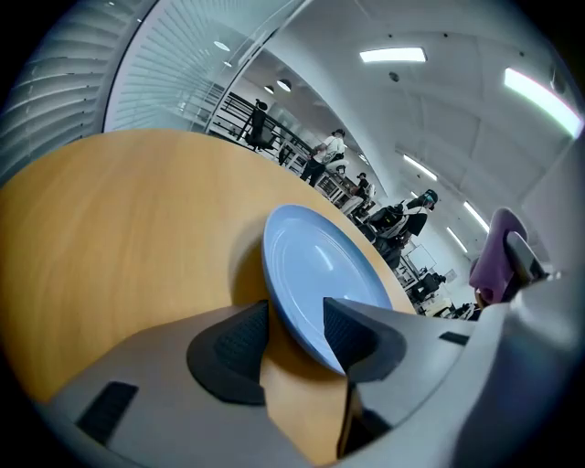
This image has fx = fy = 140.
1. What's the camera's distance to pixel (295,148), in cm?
262.4 centimetres
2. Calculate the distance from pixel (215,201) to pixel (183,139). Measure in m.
0.186 metres
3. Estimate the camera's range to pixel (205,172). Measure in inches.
7.1 inches
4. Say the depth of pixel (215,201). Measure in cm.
15.7 centimetres
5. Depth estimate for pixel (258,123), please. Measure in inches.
80.5 inches
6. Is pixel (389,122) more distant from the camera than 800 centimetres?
No
